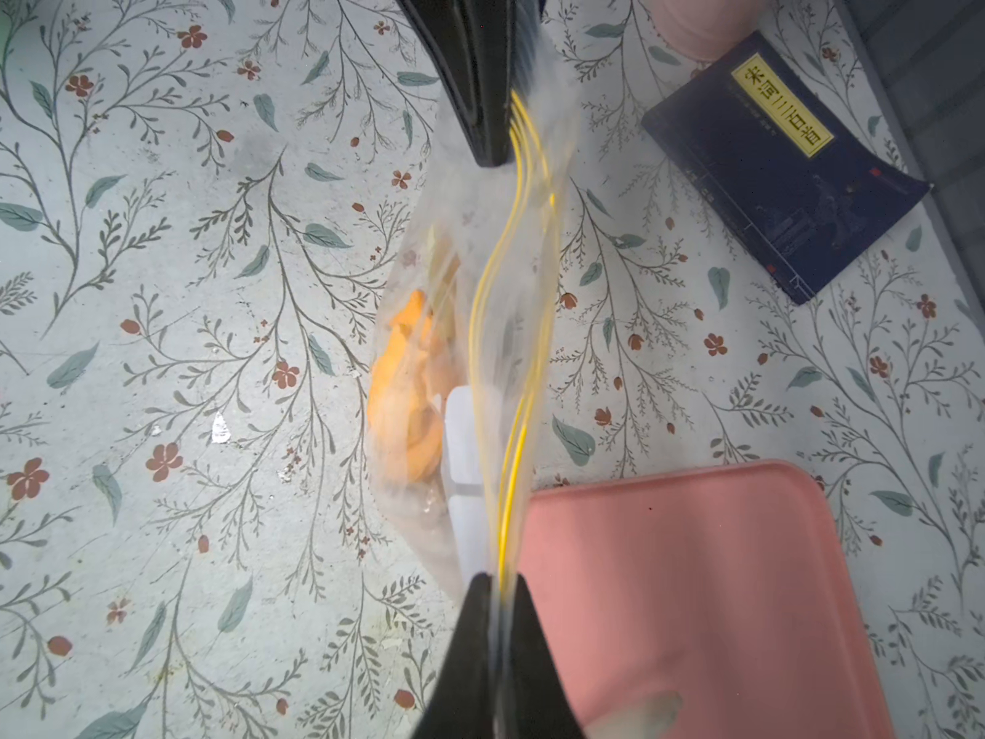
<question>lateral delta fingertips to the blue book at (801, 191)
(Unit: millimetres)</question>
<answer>About 226 millimetres right, I think.</answer>
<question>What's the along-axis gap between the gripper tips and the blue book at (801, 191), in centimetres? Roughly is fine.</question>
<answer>Looks like 28 centimetres.</answer>
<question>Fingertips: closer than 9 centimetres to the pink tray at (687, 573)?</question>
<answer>No.</answer>
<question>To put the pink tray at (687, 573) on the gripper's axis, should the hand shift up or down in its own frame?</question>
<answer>Move the gripper down.</answer>
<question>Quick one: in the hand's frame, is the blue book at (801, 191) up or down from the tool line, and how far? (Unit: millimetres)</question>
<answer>You'd move 56 millimetres up.</answer>
